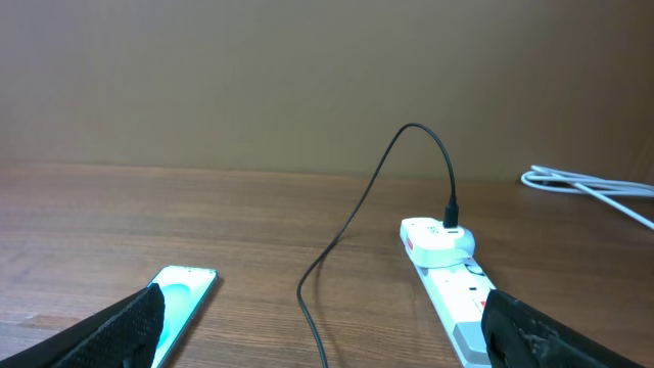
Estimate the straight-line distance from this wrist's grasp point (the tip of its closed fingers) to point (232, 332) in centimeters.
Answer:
25.5

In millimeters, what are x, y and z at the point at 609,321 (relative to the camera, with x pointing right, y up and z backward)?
(284, -137, -326)

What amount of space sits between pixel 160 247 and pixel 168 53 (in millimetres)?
352

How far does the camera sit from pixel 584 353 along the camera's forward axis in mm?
61

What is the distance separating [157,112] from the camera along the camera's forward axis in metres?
0.63

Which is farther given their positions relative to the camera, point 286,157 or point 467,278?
point 286,157

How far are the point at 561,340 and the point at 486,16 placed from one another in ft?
1.87

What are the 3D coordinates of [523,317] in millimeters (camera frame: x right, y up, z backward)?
(46, -31, -76)

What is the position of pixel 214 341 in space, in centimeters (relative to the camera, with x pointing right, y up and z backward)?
(-10.0, -14.5, -30.1)

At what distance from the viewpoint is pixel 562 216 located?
512 mm

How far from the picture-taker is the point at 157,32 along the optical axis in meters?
0.56

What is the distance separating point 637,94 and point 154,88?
32.59 inches

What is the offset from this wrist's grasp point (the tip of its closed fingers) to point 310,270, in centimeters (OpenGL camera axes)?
(-1.6, -6.8, -29.6)

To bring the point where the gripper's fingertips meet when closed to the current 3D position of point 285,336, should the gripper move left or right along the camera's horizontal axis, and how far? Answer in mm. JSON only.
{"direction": "left", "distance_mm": 35}

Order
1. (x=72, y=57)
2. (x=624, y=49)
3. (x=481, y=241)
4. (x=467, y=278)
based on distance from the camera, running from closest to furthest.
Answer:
(x=467, y=278) → (x=481, y=241) → (x=624, y=49) → (x=72, y=57)

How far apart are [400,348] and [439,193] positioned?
1.097 feet

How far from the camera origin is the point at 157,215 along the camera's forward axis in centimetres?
50.3

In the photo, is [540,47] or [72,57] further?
[72,57]

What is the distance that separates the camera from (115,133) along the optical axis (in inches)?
25.83

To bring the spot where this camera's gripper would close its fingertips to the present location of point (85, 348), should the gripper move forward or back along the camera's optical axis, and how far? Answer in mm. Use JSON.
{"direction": "back", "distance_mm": 31}

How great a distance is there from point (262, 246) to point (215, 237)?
0.07 metres

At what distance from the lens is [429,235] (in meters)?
0.36

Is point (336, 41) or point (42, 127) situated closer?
point (336, 41)

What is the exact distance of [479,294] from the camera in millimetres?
323

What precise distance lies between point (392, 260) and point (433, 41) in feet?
1.18

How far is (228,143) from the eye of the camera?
0.64 metres

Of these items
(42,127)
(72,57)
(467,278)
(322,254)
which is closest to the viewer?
(467,278)
